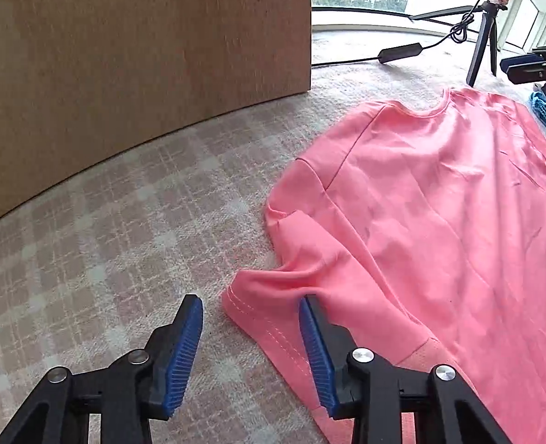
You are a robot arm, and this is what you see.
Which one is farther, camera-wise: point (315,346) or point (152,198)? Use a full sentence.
Out of point (315,346) and point (152,198), the one further from the camera is point (152,198).

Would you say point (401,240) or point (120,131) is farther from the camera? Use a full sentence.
Measured from the camera, the farther of point (401,240) and point (120,131) is point (120,131).

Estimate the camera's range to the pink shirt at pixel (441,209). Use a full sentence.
As far as I can tell, the pink shirt at pixel (441,209) is 7.0 inches from the camera.

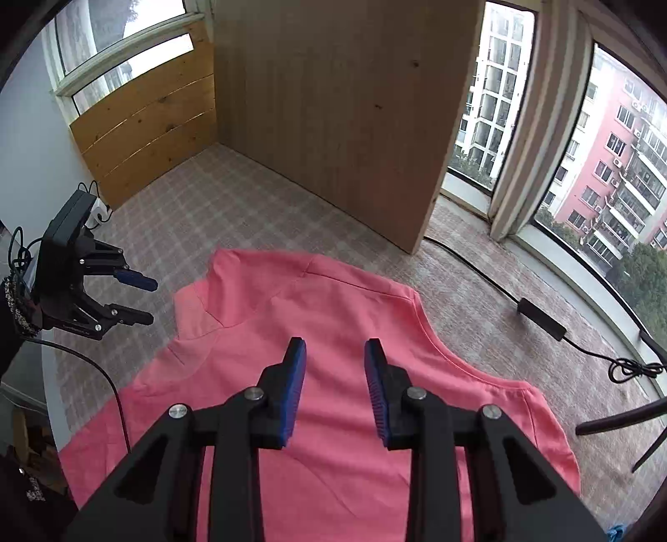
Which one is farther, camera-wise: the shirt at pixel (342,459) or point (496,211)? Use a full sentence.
Out of the shirt at pixel (342,459) and point (496,211), the one further from the camera is point (496,211).

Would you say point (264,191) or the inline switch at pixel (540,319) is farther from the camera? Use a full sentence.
Measured from the camera, the farther of point (264,191) and the inline switch at pixel (540,319) is point (264,191).

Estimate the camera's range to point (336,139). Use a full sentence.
As far as I can tell, point (336,139) is 10.6 inches from the camera.

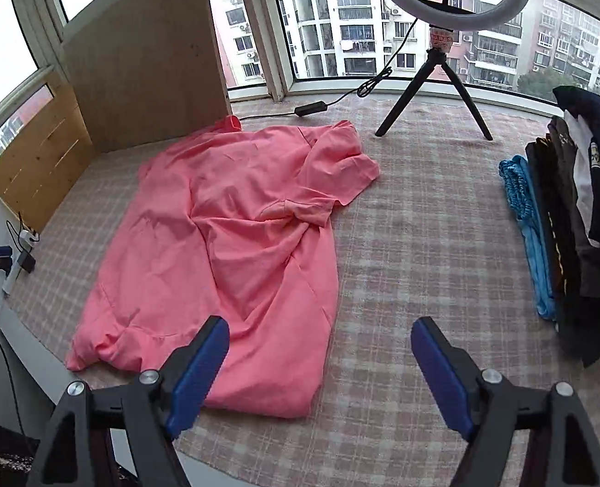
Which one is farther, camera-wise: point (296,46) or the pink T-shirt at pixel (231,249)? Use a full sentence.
Out of point (296,46) and the pink T-shirt at pixel (231,249), the one further from the camera is point (296,46).

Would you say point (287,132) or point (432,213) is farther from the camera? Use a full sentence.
Measured from the camera, the farther of point (287,132) and point (432,213) is point (287,132).

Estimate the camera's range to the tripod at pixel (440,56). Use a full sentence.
As far as I can tell, the tripod at pixel (440,56) is 13.0 inches from the camera.

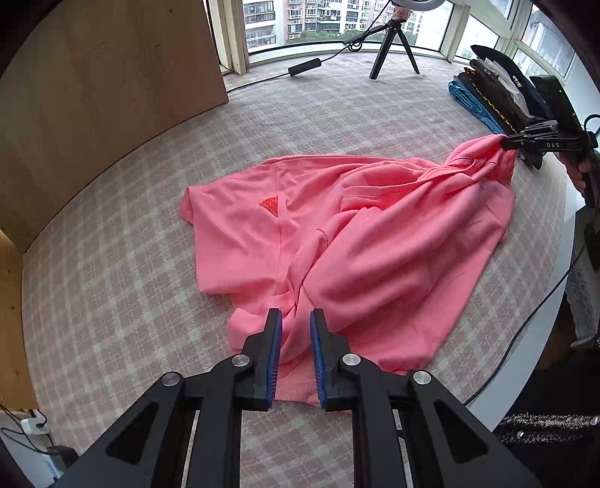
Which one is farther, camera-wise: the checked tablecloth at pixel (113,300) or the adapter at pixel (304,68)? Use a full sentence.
Out of the checked tablecloth at pixel (113,300) and the adapter at pixel (304,68), the one further from the camera is the adapter.

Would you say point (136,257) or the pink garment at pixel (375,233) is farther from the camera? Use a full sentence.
Measured from the camera, the farther of point (136,257) and the pink garment at pixel (375,233) is point (136,257).

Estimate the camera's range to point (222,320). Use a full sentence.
As far as I can tell, point (222,320) is 7.5 inches from the camera.

